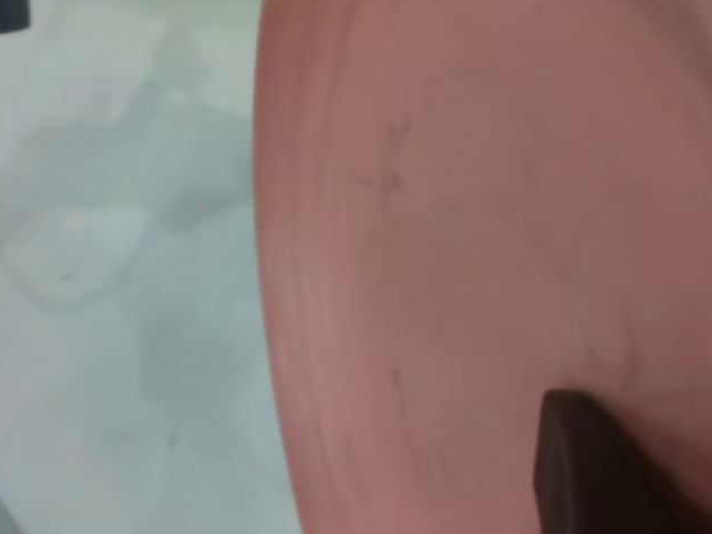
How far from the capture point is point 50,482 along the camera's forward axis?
419 mm

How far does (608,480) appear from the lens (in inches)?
3.72

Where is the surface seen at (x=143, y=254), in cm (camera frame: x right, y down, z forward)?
(-13.6, -0.8, 44.0)

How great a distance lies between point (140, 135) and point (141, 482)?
9.20 inches

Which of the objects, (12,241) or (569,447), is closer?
(569,447)

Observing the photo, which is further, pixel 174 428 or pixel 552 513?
pixel 174 428

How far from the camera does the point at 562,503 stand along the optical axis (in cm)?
10.5

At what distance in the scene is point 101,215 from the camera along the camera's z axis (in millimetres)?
473

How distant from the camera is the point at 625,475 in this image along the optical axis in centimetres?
9.6

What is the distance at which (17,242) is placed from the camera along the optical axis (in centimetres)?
51.8

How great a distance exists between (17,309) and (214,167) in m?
0.191

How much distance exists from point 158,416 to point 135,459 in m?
0.027

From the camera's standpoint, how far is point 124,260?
1.469 feet

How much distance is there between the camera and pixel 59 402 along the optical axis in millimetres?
438

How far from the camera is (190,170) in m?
0.438

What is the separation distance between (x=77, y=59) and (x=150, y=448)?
33.2 cm

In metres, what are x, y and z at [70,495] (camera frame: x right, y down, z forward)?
(-0.169, 0.135, 0.407)

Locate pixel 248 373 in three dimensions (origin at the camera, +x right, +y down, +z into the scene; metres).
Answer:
(-0.058, 0.057, 0.366)

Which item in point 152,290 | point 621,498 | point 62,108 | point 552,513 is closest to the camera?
point 621,498

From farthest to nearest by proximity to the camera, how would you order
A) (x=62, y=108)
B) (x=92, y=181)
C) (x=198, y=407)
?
1. (x=62, y=108)
2. (x=92, y=181)
3. (x=198, y=407)

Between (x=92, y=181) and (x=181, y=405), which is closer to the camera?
(x=181, y=405)

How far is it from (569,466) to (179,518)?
305mm

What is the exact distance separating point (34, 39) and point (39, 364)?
11.94 inches
